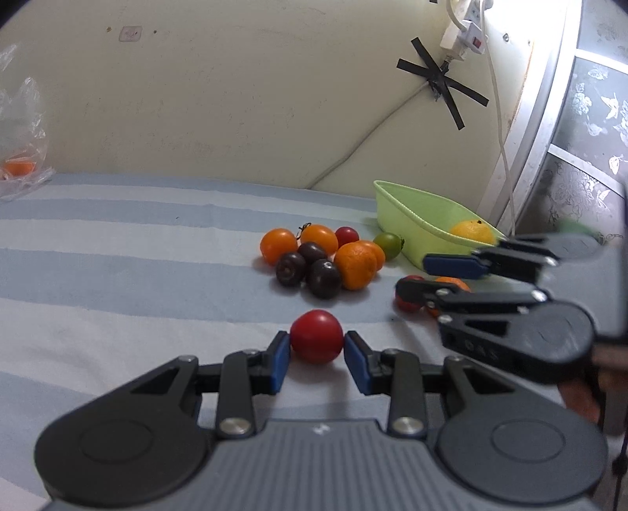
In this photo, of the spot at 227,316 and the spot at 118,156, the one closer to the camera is the spot at 227,316.
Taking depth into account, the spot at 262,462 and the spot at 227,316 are 14.5 cm apart.
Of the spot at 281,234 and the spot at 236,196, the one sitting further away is the spot at 236,196.
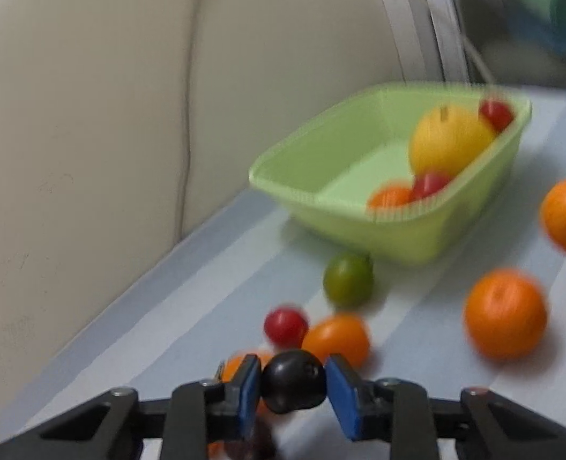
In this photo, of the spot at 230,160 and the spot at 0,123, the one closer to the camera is the spot at 0,123.
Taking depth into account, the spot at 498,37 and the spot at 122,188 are 55.0 cm apart.
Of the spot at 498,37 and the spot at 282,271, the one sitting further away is the spot at 498,37.
